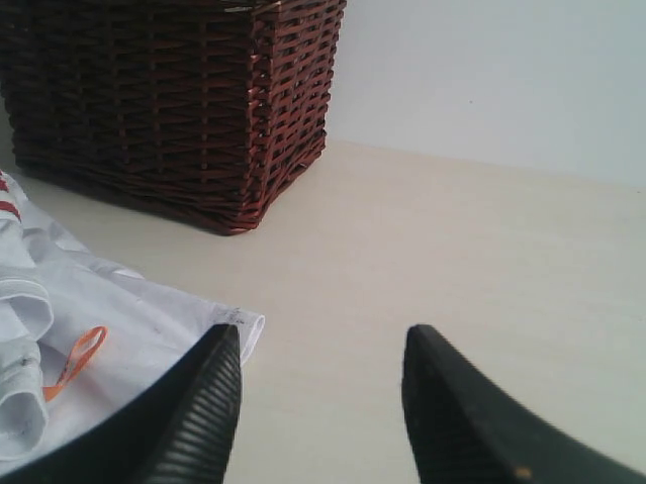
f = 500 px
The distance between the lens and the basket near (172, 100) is 403 millimeters.
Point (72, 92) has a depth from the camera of 428 millimeters.
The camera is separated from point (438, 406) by 94 millimeters.
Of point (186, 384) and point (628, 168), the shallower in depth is point (186, 384).
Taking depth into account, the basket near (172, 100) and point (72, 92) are 98 millimeters apart.
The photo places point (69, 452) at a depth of 68 millimeters.
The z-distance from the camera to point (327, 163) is 611 millimeters.
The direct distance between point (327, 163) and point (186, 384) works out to 537 millimeters.
